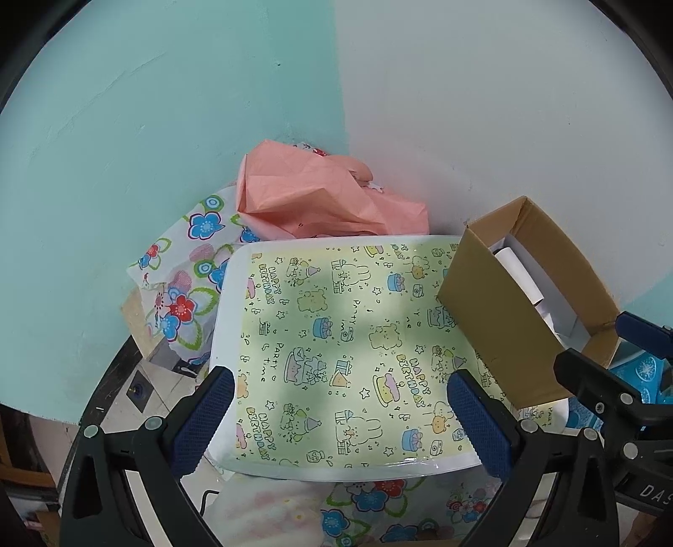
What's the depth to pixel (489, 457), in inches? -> Approximately 2.4in.
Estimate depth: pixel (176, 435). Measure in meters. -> I'd estimate 0.061m.
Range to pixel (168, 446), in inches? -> Approximately 2.2in.
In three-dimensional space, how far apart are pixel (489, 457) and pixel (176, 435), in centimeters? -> I get 10.4cm.
